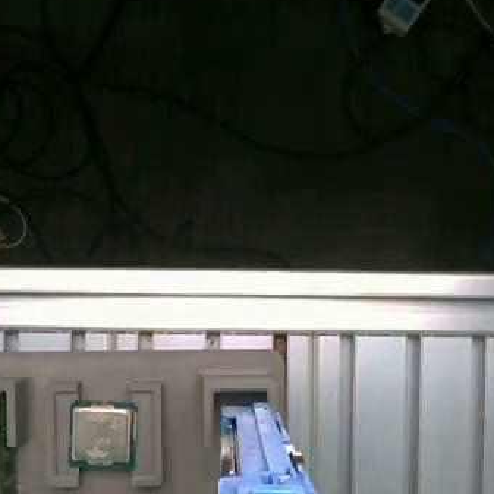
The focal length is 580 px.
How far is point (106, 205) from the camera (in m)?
1.170
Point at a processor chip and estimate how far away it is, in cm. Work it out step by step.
Pixel: (100, 424)
Endpoints: (104, 402), (104, 466)
Size in pixels = 466 − 402 = 64 px
Actual size ≈ 3.6 cm
Depth = focal length × actual size / size in pixels = 580 × 3.6 / 64 = 32.6 cm
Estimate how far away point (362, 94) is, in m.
1.176
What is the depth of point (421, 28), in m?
1.173
